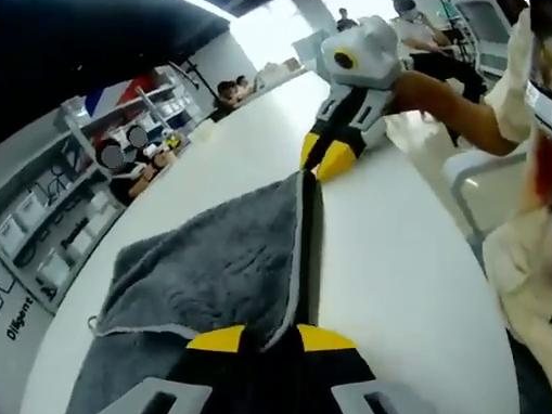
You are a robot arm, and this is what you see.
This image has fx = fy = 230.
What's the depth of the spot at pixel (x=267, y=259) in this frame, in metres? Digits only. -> 0.178
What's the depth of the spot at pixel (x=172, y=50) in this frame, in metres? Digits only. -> 3.832
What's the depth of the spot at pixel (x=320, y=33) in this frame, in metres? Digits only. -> 4.256
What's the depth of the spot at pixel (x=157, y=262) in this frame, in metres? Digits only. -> 0.269
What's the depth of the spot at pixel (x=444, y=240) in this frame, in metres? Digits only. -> 0.117
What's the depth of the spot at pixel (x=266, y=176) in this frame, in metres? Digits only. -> 0.331
